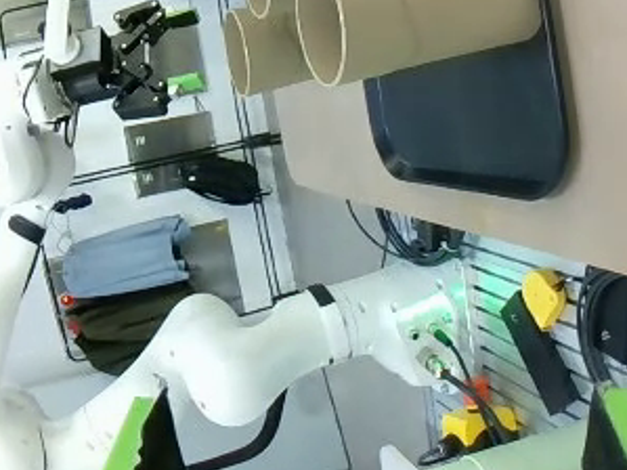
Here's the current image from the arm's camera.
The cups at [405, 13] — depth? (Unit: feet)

1.5 feet

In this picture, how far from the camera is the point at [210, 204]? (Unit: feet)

14.8 feet

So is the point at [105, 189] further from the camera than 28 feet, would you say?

no

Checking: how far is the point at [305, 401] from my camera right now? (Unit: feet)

15.4 feet

